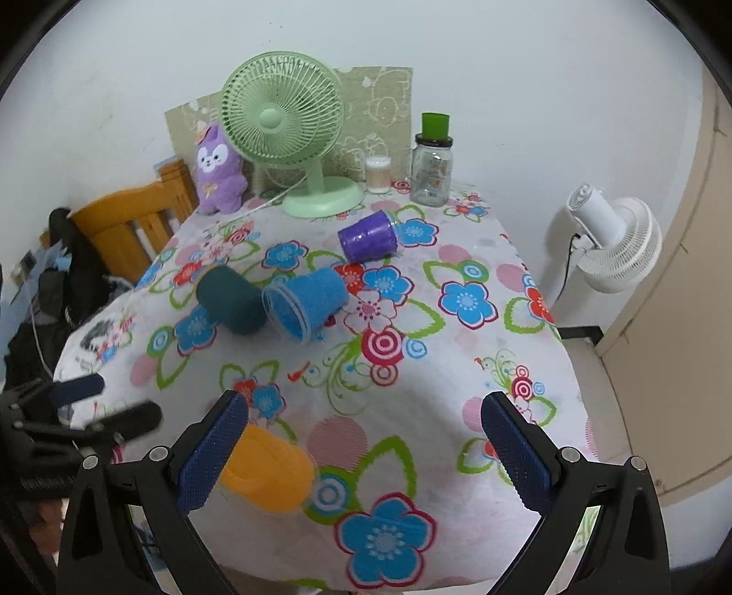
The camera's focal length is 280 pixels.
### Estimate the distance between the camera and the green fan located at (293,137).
36.6 cm

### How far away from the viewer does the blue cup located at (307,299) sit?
29.2 cm

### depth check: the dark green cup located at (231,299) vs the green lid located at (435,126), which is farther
The green lid

